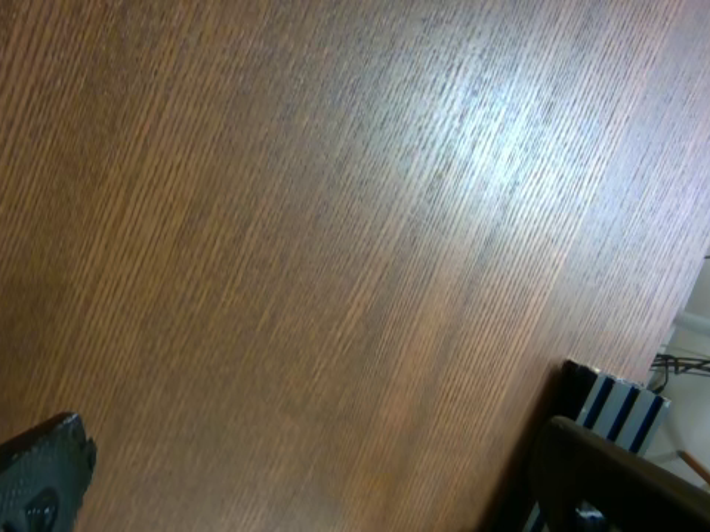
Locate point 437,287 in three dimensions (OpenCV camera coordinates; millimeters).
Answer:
(40, 11, 241)

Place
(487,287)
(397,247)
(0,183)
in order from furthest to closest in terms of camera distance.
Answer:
(487,287) > (397,247) > (0,183)

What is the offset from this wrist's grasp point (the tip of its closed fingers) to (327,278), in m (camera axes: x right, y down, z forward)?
(-0.004, -0.029, 0.126)

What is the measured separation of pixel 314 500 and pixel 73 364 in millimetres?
136

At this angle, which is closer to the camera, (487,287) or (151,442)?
(151,442)

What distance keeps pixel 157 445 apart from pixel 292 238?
0.367ft

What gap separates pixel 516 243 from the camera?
252 millimetres

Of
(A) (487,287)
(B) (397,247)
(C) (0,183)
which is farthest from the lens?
(A) (487,287)

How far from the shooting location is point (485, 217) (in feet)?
0.795

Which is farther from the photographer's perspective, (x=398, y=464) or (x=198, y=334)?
(x=398, y=464)

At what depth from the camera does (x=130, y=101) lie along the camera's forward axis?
17.7 cm

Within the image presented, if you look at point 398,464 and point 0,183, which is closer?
point 0,183

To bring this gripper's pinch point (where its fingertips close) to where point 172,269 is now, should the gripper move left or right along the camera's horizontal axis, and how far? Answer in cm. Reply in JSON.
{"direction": "left", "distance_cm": 6.8}

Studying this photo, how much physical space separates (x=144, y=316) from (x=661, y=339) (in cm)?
29.4

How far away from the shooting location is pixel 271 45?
0.626 ft

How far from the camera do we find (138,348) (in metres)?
0.197

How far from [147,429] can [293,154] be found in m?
0.138

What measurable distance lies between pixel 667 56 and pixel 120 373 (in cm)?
30.8

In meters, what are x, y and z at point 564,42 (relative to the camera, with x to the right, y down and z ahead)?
(0.099, -0.107, 0.236)

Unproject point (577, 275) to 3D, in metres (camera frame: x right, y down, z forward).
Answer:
(0.119, 0.005, 0.270)

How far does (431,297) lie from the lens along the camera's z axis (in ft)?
0.792

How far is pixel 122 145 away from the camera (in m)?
0.179

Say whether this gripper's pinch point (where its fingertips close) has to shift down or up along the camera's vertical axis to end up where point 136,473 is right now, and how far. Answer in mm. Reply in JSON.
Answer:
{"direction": "down", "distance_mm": 60}

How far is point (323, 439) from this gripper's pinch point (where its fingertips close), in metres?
0.152

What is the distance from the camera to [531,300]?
0.263m

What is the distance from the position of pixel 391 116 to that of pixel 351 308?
8.9 centimetres

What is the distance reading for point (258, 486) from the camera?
0.758 feet
